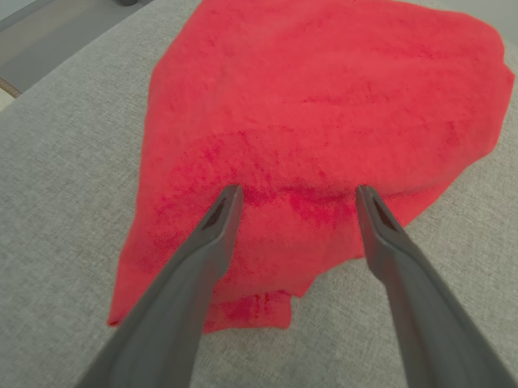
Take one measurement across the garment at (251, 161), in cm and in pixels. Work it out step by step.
Actual size ~ 13.4 cm
Opposite edges: (143, 142), (440, 195)
Apparent size = sqrt((440 - 143)**2 + (195 - 142)**2) = 302 px
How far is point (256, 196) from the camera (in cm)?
10.4
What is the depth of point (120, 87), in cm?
16.3
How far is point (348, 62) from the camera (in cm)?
12.0
